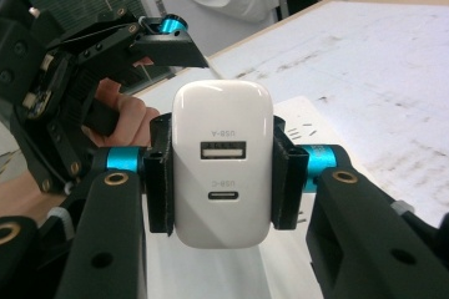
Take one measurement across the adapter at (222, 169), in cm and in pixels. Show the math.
Actual span ≈ 5.8 cm
Opposite edges: (222, 80), (222, 247)
Apparent span = 247 - 80 = 167 px
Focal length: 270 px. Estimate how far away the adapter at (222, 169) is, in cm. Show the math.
Depth = focal length * actual span / apparent span = 270 * 5.8 / 167 = 9.4 cm
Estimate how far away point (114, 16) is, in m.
0.17
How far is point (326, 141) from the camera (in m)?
0.22
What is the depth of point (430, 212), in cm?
17.8
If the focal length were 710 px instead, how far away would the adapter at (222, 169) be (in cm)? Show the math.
Depth = focal length * actual span / apparent span = 710 * 5.8 / 167 = 24.7 cm
